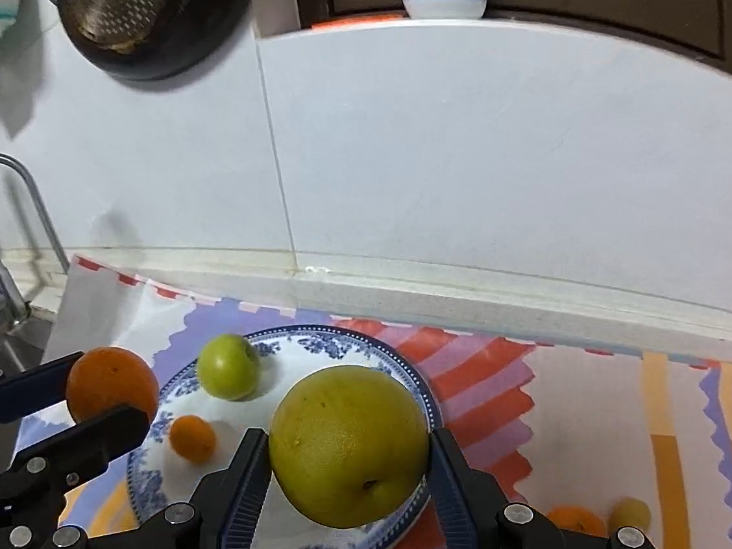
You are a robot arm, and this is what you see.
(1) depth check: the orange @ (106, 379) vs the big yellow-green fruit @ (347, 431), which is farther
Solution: the orange
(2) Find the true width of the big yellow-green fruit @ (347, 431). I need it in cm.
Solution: roughly 4.5 centimeters
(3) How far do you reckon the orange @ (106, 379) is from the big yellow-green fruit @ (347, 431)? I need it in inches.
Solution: roughly 3.9 inches
